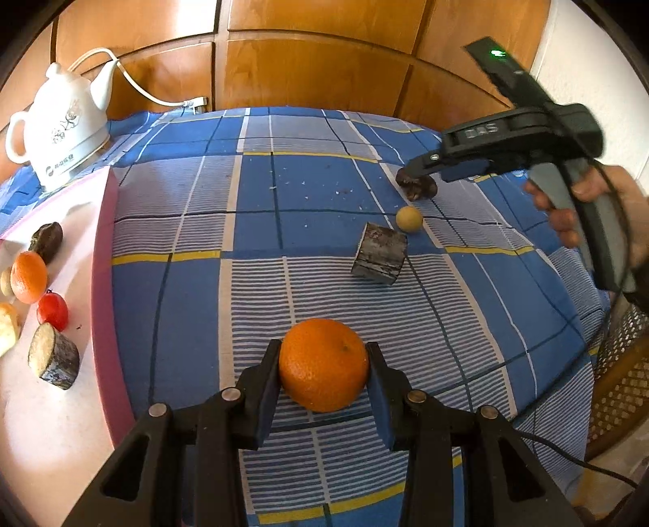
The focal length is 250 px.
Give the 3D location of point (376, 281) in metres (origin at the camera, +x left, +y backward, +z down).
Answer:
(-0.035, -0.162, -0.001)

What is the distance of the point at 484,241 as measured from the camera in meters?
0.224

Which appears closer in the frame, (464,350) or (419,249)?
(464,350)

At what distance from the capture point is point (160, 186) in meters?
0.188

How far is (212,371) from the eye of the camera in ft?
0.355

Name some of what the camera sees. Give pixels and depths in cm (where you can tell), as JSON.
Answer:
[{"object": "grey bark-covered block", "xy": [379, 256], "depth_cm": 14.0}, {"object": "small yellow ball-shaped fruit", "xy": [409, 219], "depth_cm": 19.2}, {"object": "round orange fruit", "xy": [323, 364], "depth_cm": 9.1}, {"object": "blue checked cloth", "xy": [252, 211], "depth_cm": 18.6}, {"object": "pink-rimmed white tray", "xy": [104, 292]}]

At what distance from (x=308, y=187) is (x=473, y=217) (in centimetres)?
19.4

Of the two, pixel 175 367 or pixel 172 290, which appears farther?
pixel 172 290

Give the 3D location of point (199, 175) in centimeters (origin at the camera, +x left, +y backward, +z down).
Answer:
(12.0, -20.6, -10.5)

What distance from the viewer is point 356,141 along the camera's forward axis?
30.9cm

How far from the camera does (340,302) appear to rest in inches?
5.81

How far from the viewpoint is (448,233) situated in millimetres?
217

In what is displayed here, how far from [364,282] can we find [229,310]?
8.5 cm

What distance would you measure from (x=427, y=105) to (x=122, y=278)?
0.636 meters

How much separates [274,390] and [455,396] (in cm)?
10.3

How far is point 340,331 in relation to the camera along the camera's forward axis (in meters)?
0.104

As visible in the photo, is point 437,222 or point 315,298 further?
point 437,222

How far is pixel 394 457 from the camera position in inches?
3.82
